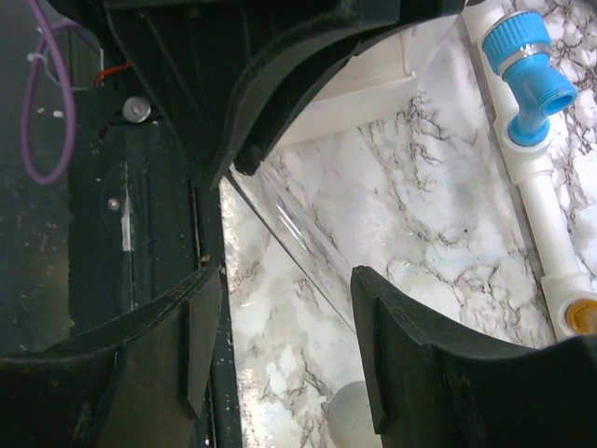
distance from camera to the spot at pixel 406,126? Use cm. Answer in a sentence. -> The spot at pixel 406,126 is at a depth of 36.0 cm.
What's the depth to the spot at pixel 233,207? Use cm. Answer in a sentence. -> The spot at pixel 233,207 sits 35.5 cm from the camera.
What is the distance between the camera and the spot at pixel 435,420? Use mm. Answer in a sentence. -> From the lens, the spot at pixel 435,420 is about 63 mm away.
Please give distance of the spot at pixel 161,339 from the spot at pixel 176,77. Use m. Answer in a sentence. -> In the real scene, the spot at pixel 161,339 and the spot at pixel 176,77 are separated by 0.096 m, point to point.
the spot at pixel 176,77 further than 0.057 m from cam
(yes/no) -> yes
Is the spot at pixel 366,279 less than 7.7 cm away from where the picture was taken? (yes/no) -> no
